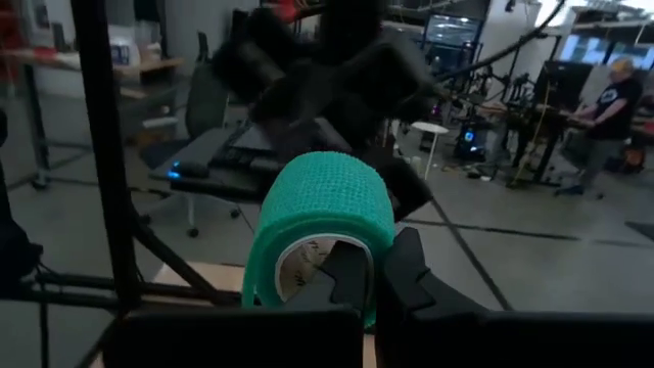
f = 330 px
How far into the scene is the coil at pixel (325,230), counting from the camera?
about 0.08 m

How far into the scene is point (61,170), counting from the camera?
about 2.85 m

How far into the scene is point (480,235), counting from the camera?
about 2.86 m

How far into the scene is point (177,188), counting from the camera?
about 1.06 m

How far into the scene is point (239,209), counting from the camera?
about 2.63 m

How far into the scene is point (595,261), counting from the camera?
about 2.71 m

